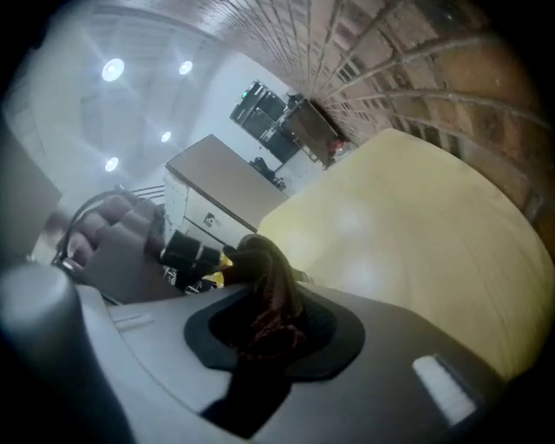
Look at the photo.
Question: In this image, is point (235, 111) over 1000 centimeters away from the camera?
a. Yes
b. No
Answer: b

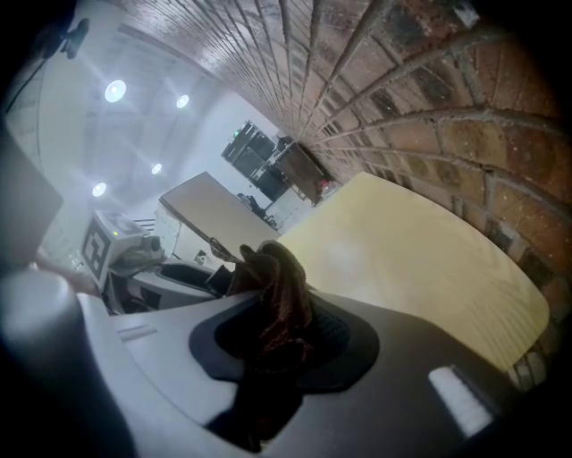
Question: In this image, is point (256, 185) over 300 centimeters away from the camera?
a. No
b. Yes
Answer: b

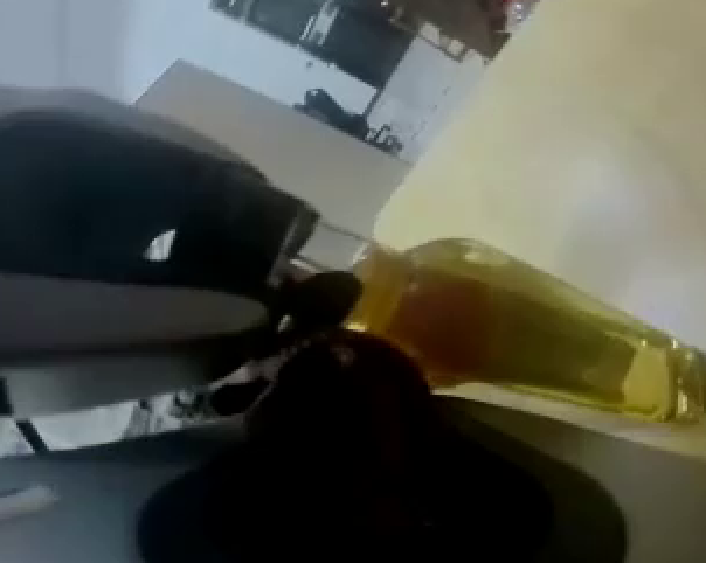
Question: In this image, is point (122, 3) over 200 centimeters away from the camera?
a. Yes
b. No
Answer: a

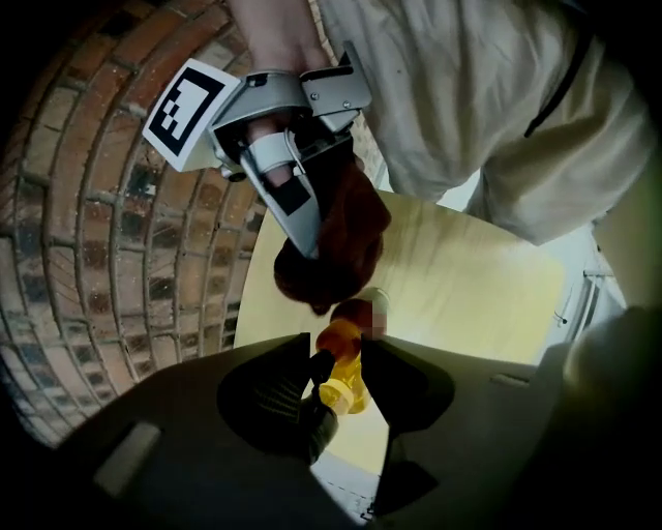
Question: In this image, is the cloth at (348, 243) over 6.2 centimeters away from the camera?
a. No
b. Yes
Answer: b

